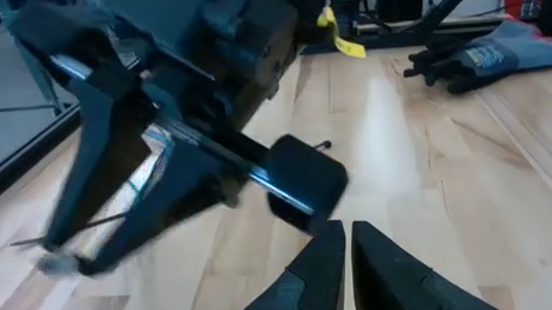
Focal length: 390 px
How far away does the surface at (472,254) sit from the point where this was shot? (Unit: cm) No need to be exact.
roughly 26 centimetres

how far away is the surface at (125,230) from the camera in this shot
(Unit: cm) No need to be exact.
roughly 20 centimetres

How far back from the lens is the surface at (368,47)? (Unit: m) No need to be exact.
roughly 0.68 metres

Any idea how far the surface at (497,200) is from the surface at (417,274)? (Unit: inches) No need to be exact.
roughly 11 inches

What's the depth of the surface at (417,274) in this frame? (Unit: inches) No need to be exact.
roughly 3 inches

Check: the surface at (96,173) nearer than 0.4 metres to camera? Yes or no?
yes

